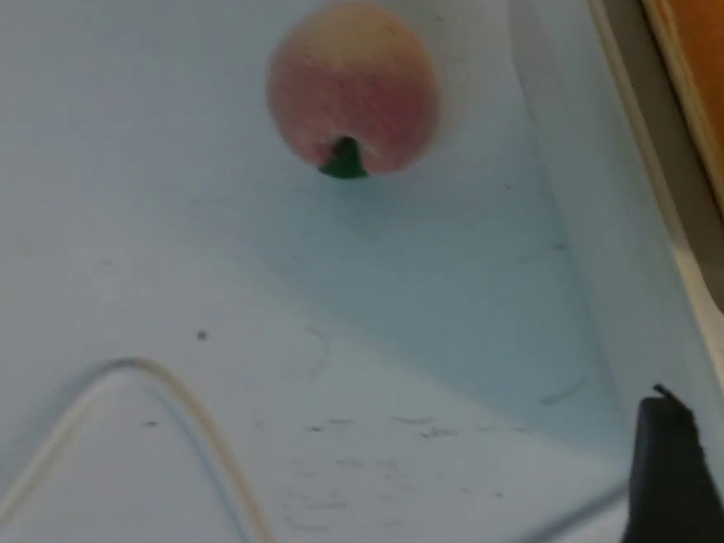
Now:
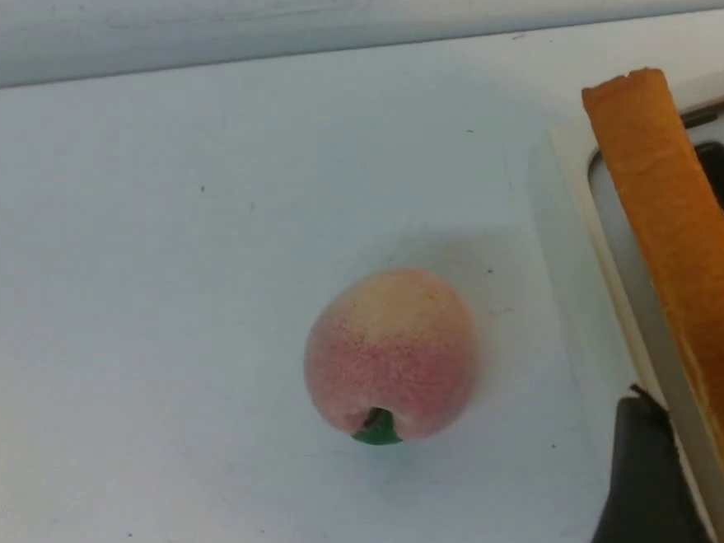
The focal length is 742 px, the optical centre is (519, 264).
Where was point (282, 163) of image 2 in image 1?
out of view
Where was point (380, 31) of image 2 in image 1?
out of view
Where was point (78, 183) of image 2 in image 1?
out of view
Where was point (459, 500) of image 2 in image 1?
[420, 229]
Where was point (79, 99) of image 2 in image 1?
out of view
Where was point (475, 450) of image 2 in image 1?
[434, 186]
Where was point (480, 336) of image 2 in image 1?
[436, 81]
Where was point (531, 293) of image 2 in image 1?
[485, 41]
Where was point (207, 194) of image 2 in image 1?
out of view
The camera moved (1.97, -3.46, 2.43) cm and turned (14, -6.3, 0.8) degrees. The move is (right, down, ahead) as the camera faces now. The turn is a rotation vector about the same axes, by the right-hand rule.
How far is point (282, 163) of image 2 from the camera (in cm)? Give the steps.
Match in image 1: out of view, so can't triangulate
Depth: about 45.2 cm
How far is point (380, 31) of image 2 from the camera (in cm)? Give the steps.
Match in image 1: out of view, so can't triangulate
Depth: about 50.9 cm
